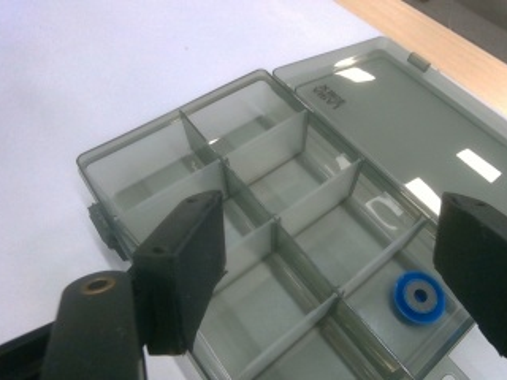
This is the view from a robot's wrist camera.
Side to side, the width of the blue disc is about 2.9 cm.
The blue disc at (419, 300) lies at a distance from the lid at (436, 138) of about 12.6 cm.
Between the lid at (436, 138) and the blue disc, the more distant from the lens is the lid.
